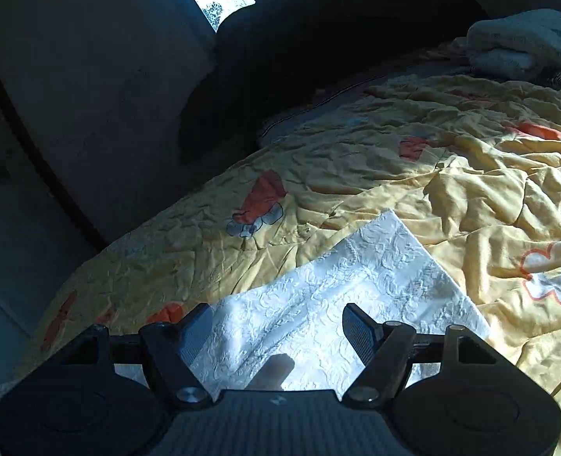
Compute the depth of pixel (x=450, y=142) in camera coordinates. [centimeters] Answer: 35.6 cm from the camera.
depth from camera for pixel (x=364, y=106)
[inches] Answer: Maybe 26.2 in.
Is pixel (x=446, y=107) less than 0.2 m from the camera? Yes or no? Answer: no
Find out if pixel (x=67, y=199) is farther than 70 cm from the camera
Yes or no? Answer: yes
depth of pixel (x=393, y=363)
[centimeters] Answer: Somewhere near 6.7 cm.
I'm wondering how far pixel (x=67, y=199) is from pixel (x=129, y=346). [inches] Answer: 75.0 in or so.
